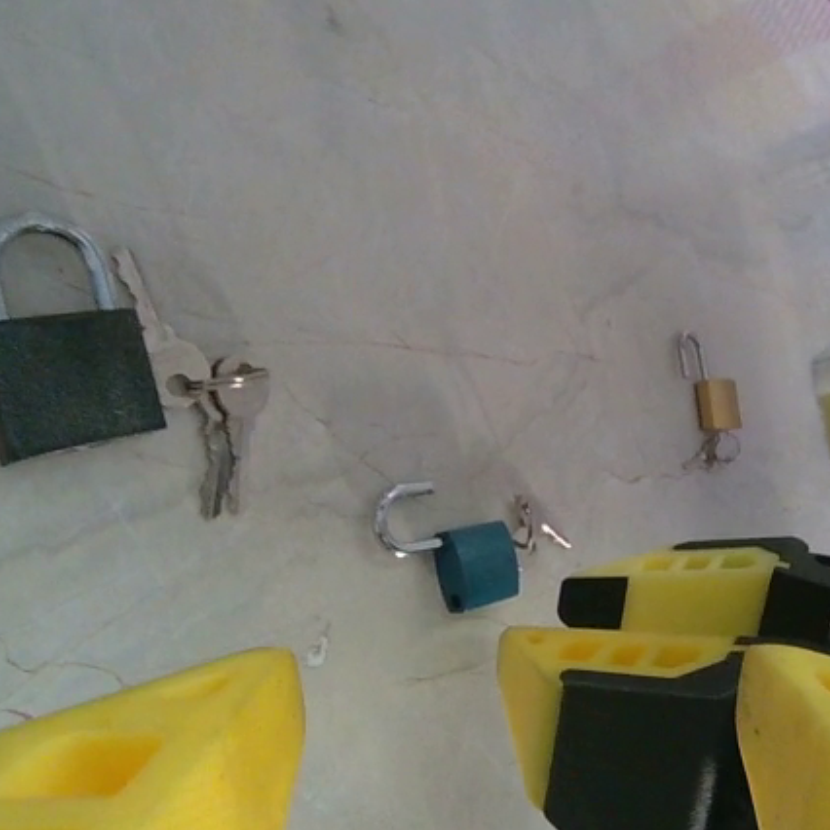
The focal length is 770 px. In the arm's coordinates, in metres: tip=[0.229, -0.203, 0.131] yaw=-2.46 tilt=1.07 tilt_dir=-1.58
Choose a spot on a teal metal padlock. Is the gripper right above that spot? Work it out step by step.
Teal metal padlock: pixel (474, 558)
Going straight down, the gripper lands at: (120, 663)
Offset right in the picture ~ 0.092 m
Offset up in the picture ~ 0.027 m
Picture right, in the arm's axes = (cos(yaw), sin(yaw)) = (cos(-2.46), sin(-2.46)) = (-0.777, -0.630)
Picture up, in the arm's axes = (-sin(yaw), cos(yaw)) = (0.630, -0.777)
Move = offset right * picture right + offset up * picture up = 0.092 * (-0.777, -0.630) + 0.027 * (0.630, -0.777) = (-0.054, -0.079) m
Target = tip + move = (0.229, -0.203) + (-0.054, -0.079) = (0.175, -0.282) m
Distance to move = sqrt((-0.054)**2 + (-0.079)**2) = 0.096 m
Lined up (within 0.02 m)? 0.096 >= 0.02, so no
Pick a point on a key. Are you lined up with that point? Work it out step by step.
Key: pixel (240, 392)
Going straight down, the gripper lands at: (120, 663)
Offset right in the picture ~ 0.019 m
Offset up in the picture ~ 0.065 m
Picture right, in the arm's axes = (cos(yaw), sin(yaw)) = (cos(-2.46), sin(-2.46)) = (-0.777, -0.630)
Picture up, in the arm's axes = (-sin(yaw), cos(yaw)) = (0.630, -0.777)
Move = offset right * picture right + offset up * picture up = 0.019 * (-0.777, -0.630) + 0.065 * (0.630, -0.777) = (0.026, -0.062) m
Target = tip + move = (0.229, -0.203) + (0.026, -0.062) = (0.255, -0.265) m
Distance to move = sqrt(0.026**2 + (-0.062)**2) = 0.067 m
Lined up (within 0.02 m)? 0.067 >= 0.02, so no
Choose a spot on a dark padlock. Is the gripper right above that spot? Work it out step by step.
Dark padlock: pixel (67, 382)
Going straight down, the gripper lands at: (120, 663)
Offset right in the picture ~ -0.024 m
Offset up in the picture ~ 0.055 m
Picture right, in the arm's axes = (cos(yaw), sin(yaw)) = (cos(-2.46), sin(-2.46)) = (-0.777, -0.630)
Picture up, in the arm's axes = (-sin(yaw), cos(yaw)) = (0.630, -0.777)
Move = offset right * picture right + offset up * picture up = -0.024 * (-0.777, -0.630) + 0.055 * (0.630, -0.777) = (0.053, -0.028) m
Target = tip + move = (0.229, -0.203) + (0.053, -0.028) = (0.282, -0.231) m
Distance to move = sqrt(0.053**2 + (-0.028)**2) = 0.060 m
Lined up (within 0.02 m)? 0.060 >= 0.02, so no
